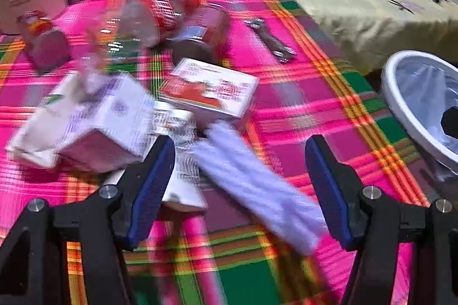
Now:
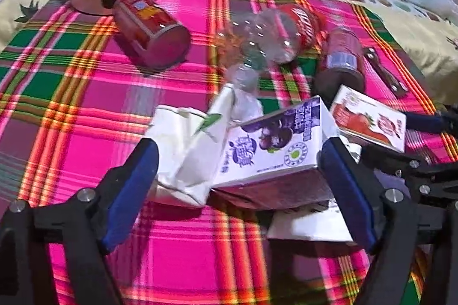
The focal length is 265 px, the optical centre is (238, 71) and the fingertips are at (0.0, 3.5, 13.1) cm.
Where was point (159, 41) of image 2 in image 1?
[41, 47]
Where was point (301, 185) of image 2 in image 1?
[102, 146]
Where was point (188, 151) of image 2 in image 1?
[31, 124]
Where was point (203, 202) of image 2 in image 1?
[51, 164]
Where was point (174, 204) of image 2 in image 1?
[35, 166]
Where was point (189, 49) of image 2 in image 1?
[71, 49]
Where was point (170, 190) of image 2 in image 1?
[23, 153]
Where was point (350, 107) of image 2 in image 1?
[188, 76]
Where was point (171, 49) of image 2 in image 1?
[54, 52]
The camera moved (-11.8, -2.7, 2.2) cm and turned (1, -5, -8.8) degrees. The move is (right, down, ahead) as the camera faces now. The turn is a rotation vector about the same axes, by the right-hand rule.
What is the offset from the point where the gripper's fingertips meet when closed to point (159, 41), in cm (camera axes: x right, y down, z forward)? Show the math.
In image 1: (41, 47)
Lens distortion: too large to triangulate
Depth ≈ 22.3 cm
Right of the camera ≈ -7.0 cm
Down from the camera ≈ -2.6 cm
From the fingertips = (right, down, depth) − fingertips = (-7.0, -2.6, 22.3) − (0.0, 3.5, 13.1) = (-7.0, -6.1, 9.2) cm
Would the fingertips close on that exact spot? no
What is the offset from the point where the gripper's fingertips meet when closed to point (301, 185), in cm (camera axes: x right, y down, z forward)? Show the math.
In image 1: (102, 146)
Lens distortion: too large to triangulate
Depth ≈ 13.0 cm
Right of the camera ≈ 3.4 cm
Down from the camera ≈ 6.1 cm
From the fingertips = (right, down, depth) − fingertips = (3.4, 6.1, 13.0) − (0.0, 3.5, 13.1) = (3.4, 2.6, -0.1) cm
Would the fingertips close on that exact spot? no
